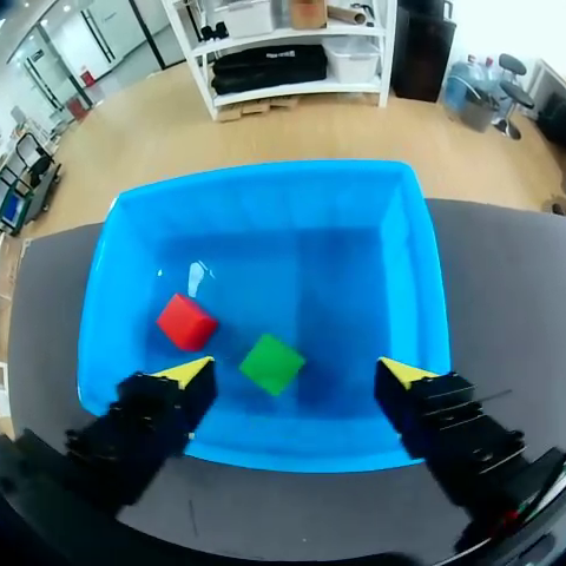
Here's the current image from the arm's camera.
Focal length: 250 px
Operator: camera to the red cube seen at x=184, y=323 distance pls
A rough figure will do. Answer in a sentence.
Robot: Along the camera's viewing axis, the red cube seen at x=184, y=323 is 16 cm out.
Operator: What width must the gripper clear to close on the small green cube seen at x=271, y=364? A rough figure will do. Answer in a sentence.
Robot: To grasp the small green cube seen at x=271, y=364, the gripper must open about 3 cm.
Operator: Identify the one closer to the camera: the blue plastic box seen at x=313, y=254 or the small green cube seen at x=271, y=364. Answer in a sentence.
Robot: For the blue plastic box seen at x=313, y=254 versus the small green cube seen at x=271, y=364, closer to the camera is the small green cube.
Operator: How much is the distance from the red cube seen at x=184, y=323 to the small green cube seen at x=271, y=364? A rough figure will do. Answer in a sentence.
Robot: The 3D distance between the red cube seen at x=184, y=323 and the small green cube seen at x=271, y=364 comes to 7 cm.
